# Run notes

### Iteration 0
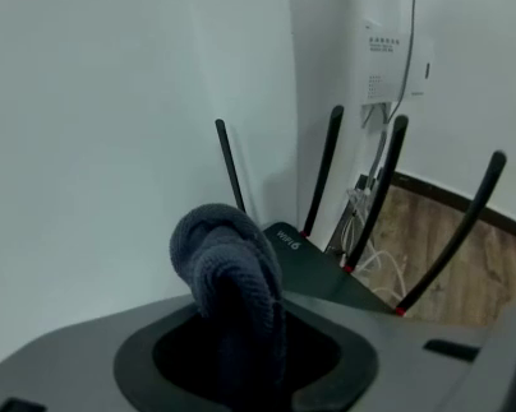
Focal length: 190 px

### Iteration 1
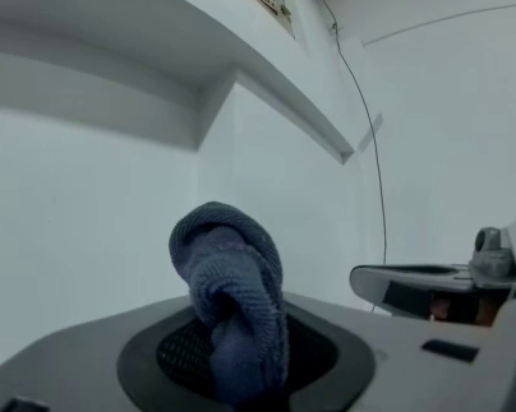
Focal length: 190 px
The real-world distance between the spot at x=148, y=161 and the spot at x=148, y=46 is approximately twenty-one centimetres.
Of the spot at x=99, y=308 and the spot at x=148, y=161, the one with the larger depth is the spot at x=148, y=161.
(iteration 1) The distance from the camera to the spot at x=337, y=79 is seventy-four centimetres.
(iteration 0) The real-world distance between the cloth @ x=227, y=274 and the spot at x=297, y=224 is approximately twenty-three centimetres.
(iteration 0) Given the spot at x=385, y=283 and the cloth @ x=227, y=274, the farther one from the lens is the spot at x=385, y=283.
